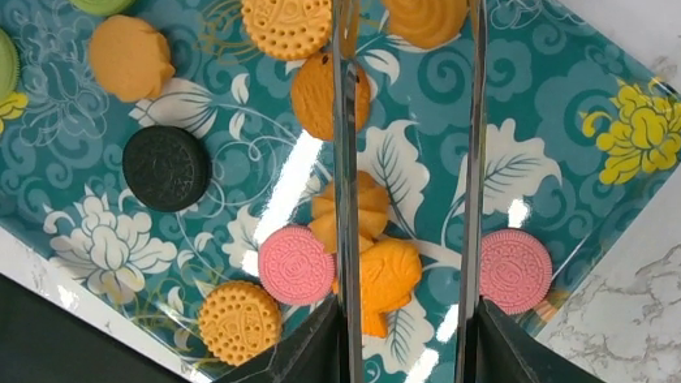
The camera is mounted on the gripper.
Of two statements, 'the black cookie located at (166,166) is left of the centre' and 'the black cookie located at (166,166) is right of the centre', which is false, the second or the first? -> the second
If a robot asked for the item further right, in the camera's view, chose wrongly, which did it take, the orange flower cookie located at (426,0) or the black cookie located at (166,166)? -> the black cookie
